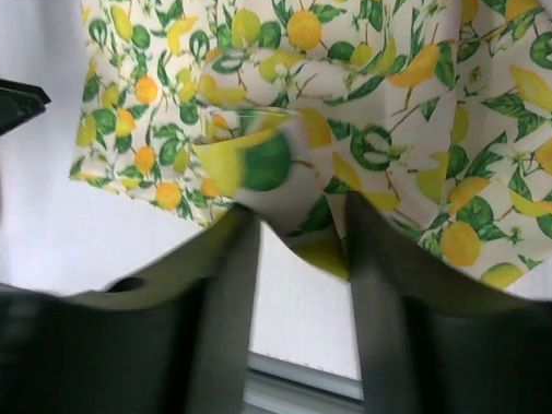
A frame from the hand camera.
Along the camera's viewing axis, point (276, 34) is 24 centimetres out.
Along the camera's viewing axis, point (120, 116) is 34 centimetres out.
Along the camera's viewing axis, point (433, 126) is 20 centimetres out.
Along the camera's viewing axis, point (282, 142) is 13 centimetres out.
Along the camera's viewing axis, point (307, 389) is 30 centimetres out.
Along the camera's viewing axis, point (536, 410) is 4 centimetres out.
